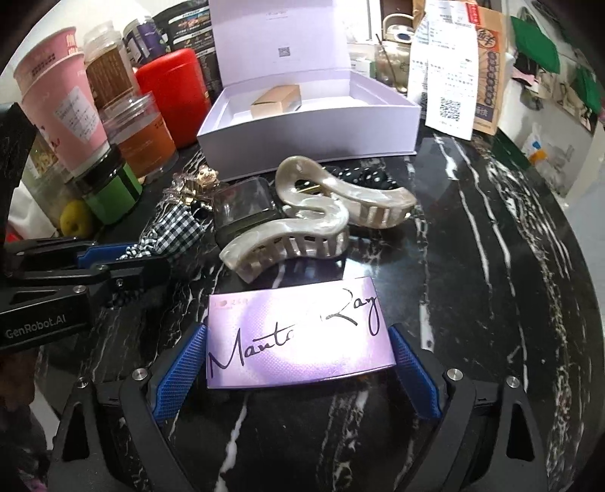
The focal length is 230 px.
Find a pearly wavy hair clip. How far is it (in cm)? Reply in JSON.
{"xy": [316, 231], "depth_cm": 12.3}
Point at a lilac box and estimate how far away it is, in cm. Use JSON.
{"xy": [318, 332], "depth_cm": 10.4}
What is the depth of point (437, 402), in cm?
5.7
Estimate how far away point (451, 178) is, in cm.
19.0
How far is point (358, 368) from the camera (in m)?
0.09
